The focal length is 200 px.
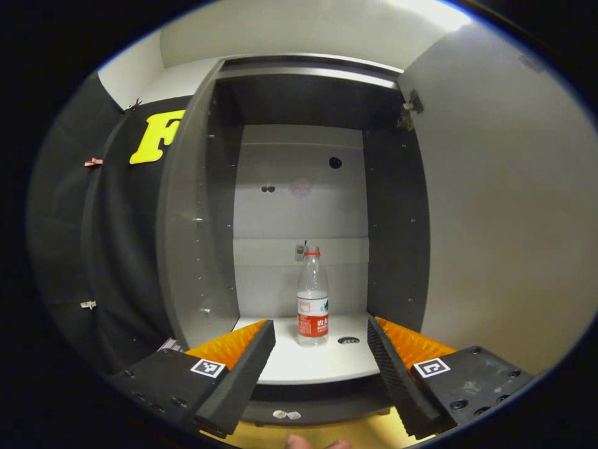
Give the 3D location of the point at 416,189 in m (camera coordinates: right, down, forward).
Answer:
(0.192, -0.066, 0.283)

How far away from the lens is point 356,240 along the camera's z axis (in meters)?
0.496

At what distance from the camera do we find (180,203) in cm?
22.5

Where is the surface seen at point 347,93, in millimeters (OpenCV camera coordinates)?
(90, -307, 316)

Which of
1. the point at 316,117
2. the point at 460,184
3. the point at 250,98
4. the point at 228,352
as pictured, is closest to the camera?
the point at 228,352

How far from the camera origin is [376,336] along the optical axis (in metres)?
0.110

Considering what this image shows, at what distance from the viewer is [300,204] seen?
19.71 inches

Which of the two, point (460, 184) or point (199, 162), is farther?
point (199, 162)

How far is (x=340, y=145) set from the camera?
1.745 ft

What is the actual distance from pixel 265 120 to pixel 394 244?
1.610 feet

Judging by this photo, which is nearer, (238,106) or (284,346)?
(284,346)

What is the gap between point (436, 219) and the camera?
23.2 cm

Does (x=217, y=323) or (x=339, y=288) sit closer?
(x=217, y=323)

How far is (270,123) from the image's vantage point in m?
0.509

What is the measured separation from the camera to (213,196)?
34.9 cm

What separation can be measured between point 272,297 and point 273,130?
0.526 meters

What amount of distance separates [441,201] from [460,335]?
0.208 m

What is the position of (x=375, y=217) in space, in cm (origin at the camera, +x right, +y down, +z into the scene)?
(18.3, -2.0, 45.0)

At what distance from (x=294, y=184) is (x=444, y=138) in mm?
375

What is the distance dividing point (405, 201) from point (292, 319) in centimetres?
42.1

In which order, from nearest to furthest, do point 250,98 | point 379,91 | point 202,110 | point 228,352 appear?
point 228,352 < point 202,110 < point 379,91 < point 250,98

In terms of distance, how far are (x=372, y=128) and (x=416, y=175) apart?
0.868ft

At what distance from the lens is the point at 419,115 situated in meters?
0.240
